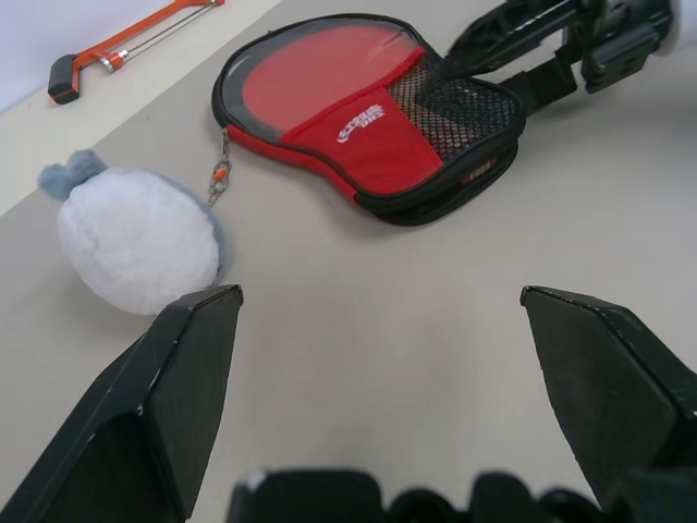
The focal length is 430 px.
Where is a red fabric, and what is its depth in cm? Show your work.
Pixel: (322, 68)
Endpoints: (248, 109), (394, 29)
Apparent size = √((394 - 248)² + (109 - 29)²) = 166 px
Actual size ≈ 15.1 cm
Depth = focal length × actual size / apparent size = 430 × 15.1 / 166 = 39.1 cm
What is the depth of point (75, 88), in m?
0.510
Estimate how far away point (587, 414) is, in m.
0.077
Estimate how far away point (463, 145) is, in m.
0.263
